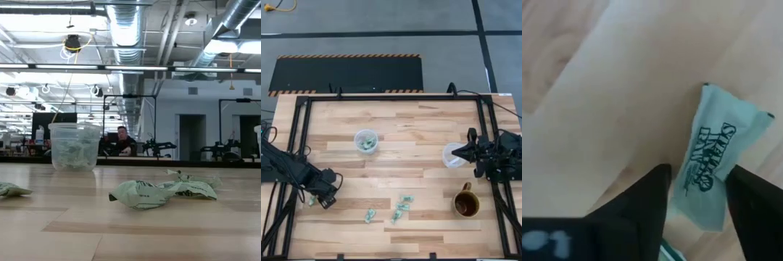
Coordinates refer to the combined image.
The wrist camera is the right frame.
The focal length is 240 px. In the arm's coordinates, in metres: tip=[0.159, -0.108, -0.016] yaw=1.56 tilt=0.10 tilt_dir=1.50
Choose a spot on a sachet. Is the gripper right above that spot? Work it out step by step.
Sachet: pixel (694, 210)
Spot straight below the gripper: (697, 174)
Error right in the picture ≈ -0.004 m
Error up in the picture ≈ -0.007 m
Picture right, in the arm's axes = (cos(yaw), sin(yaw)) = (cos(1.56), sin(1.56)) = (0.011, 1.000)
Picture up, in the arm's axes = (-sin(yaw), cos(yaw)) = (-1.000, 0.011)
Move = error right * picture right + error up * picture up = -0.004 * (0.011, 1.000) + (-0.007) * (-1.000, 0.011) = (0.007, -0.004) m
New position = tip + move = (0.159, -0.108) + (0.007, -0.004) = (0.166, -0.112) m
Length of the move = sqrt(0.007^2 + (-0.004)^2) = 0.008 m
Lined up (within 0.02 m)? 0.008 < 0.02, so yes
